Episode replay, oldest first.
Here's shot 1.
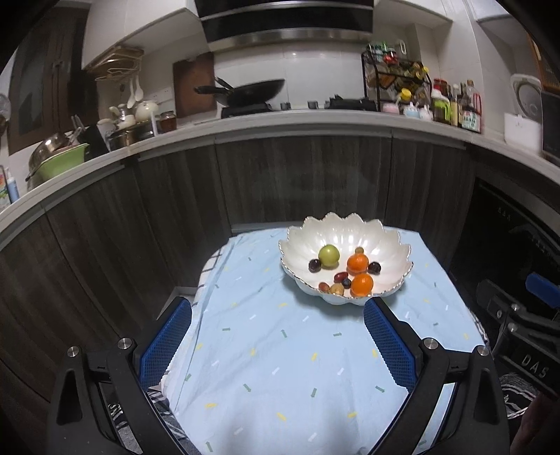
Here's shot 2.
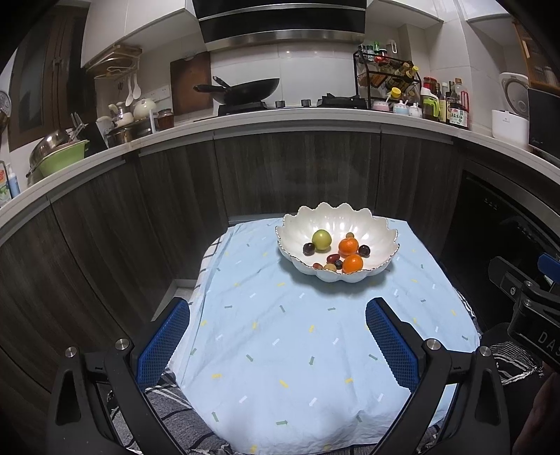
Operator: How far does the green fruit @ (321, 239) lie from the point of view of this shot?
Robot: Approximately 49.5 cm
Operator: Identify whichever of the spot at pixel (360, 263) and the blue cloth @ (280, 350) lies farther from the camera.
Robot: The spot at pixel (360, 263)
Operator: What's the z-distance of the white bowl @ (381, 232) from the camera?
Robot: Approximately 50.0 cm
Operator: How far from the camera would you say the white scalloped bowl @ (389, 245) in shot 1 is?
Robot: Approximately 46.5 cm
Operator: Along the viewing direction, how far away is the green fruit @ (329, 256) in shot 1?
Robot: Approximately 45.2 cm
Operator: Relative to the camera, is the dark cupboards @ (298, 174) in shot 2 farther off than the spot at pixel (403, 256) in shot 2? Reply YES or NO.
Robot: YES
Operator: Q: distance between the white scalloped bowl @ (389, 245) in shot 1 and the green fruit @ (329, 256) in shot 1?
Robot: Approximately 15.7 cm
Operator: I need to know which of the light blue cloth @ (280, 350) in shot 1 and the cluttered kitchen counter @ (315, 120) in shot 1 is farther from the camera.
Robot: The cluttered kitchen counter
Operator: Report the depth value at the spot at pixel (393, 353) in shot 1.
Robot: Approximately 7.2 cm
